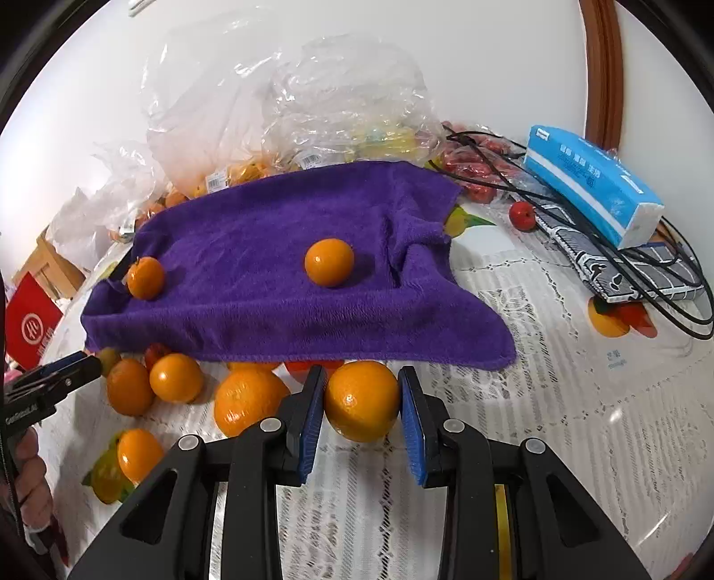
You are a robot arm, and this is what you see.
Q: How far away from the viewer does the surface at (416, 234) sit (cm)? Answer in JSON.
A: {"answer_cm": 15.5}
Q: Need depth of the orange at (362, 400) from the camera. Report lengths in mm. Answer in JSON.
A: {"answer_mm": 94}
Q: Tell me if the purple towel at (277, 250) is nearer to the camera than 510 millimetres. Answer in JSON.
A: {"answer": true}
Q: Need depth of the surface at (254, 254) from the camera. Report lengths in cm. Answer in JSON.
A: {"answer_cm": 23.2}
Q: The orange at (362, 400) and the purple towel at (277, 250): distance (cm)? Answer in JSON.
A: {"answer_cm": 17.5}
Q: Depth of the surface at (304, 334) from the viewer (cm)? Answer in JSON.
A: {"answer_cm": 14.3}
